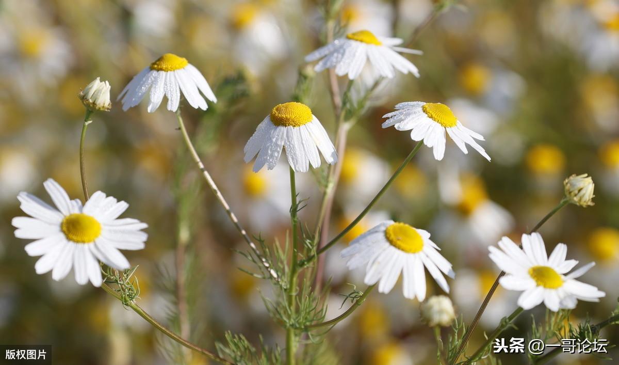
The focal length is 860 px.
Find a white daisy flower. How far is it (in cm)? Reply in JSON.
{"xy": [77, 233], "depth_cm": 15.1}
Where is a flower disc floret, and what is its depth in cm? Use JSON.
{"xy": [291, 114], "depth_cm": 16.0}
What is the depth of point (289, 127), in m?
0.159
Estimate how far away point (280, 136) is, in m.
0.159
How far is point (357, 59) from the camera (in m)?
0.184
